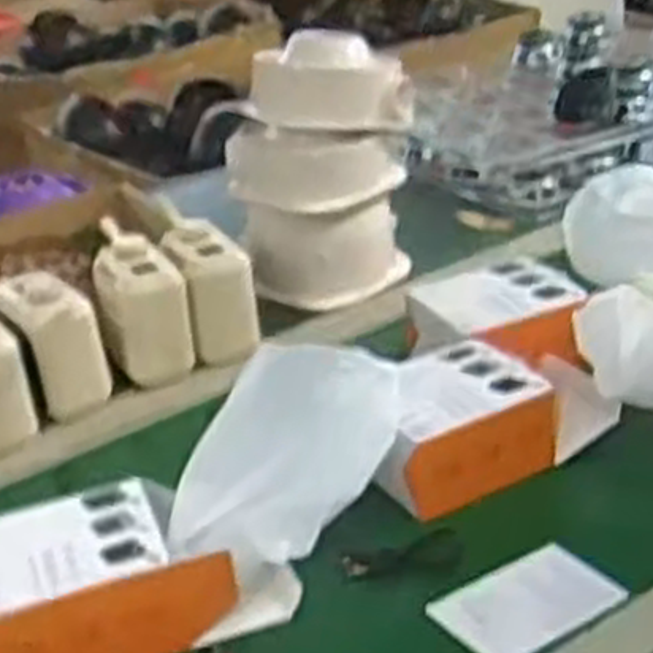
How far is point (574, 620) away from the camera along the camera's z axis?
711mm

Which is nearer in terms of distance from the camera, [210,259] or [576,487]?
[576,487]

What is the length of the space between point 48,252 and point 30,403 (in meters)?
0.27

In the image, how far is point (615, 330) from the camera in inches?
34.74

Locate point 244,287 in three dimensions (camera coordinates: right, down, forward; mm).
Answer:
(-65, -30, 1014)

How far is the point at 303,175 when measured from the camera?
1083mm

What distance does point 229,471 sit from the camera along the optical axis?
0.77 m

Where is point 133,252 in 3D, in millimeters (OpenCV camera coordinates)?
(-150, -57, 1007)

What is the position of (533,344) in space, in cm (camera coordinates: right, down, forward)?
(15.9, 1.4, 96.4)

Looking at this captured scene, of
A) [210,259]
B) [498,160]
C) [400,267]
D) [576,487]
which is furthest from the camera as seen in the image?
[498,160]

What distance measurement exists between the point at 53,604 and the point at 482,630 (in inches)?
9.52

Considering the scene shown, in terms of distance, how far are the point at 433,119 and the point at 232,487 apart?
2.553 feet

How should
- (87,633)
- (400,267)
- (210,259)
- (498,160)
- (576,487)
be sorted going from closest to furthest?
(87,633), (576,487), (210,259), (400,267), (498,160)

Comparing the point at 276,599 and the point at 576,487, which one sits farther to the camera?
the point at 576,487

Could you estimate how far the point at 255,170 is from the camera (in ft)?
3.64

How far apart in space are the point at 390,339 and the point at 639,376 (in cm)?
25.2

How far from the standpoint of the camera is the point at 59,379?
95.3cm

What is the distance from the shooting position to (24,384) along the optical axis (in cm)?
92.8

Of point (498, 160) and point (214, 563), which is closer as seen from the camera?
point (214, 563)

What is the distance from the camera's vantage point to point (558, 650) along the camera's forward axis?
0.69m

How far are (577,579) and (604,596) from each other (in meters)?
0.02

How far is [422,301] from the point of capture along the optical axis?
0.97 meters

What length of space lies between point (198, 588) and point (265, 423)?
113mm
